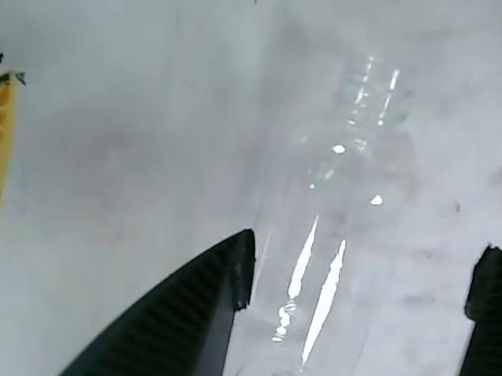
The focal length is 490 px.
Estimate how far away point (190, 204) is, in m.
0.161
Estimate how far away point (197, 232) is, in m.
0.165
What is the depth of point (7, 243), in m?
0.167
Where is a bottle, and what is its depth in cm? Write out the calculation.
Pixel: (348, 183)
Edge pixels: (254, 228), (389, 264)
Apparent size = √((389 - 254)² + (264 - 228)²) = 140 px
True size ≈ 4.8 cm
Distance = focal length × true size / apparent size = 490 × 4.8 / 140 = 16.8 cm
